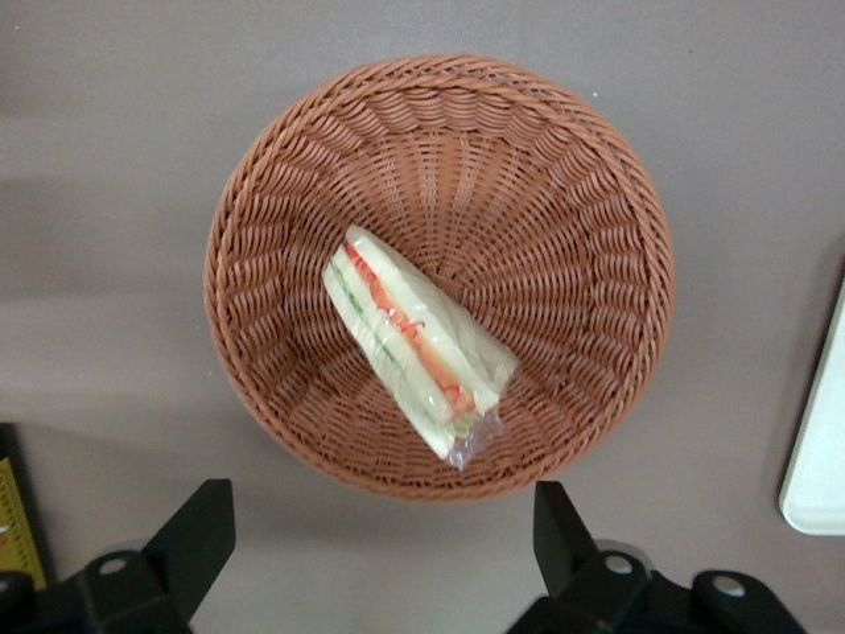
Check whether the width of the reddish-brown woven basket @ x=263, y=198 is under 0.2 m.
No

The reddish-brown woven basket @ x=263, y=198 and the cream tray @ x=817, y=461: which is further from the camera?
The cream tray

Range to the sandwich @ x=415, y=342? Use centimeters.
Approximately 28.5 cm

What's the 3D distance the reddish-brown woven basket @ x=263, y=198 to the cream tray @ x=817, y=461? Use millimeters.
Approximately 474 mm

